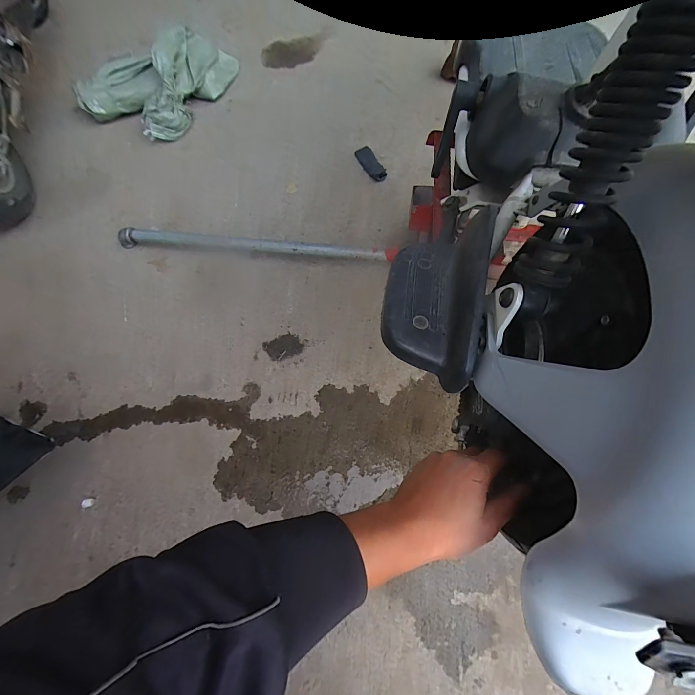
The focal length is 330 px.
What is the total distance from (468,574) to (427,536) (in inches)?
14.54

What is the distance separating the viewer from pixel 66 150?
99.1 centimetres

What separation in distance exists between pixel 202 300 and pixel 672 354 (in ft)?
2.65

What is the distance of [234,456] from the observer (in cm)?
63.8

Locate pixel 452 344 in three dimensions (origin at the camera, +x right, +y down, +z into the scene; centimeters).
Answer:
(10.3, -0.3, 32.3)

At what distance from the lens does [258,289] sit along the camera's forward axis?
79.8 centimetres

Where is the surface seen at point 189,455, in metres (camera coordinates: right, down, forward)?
(-0.304, 0.208, 0.638)

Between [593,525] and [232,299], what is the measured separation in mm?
747

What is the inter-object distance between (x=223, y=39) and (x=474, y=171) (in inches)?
55.94

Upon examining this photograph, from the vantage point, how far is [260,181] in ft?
3.12

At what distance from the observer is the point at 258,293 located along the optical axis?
2.597ft

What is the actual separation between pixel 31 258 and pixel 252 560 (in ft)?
3.35

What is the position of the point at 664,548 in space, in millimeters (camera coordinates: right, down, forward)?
(172, 109, 179)

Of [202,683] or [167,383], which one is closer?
[202,683]

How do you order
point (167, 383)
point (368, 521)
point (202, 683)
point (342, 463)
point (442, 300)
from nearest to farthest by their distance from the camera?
point (202, 683)
point (368, 521)
point (442, 300)
point (342, 463)
point (167, 383)

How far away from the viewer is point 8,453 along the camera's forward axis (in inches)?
18.20

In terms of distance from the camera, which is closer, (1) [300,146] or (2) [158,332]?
(2) [158,332]

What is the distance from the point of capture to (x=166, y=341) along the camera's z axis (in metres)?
0.75

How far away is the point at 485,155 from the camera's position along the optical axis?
0.41 meters

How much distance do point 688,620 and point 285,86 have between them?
5.074ft

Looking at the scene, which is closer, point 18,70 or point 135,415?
point 135,415

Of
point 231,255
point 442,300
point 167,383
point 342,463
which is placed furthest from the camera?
point 231,255

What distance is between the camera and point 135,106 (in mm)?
1099
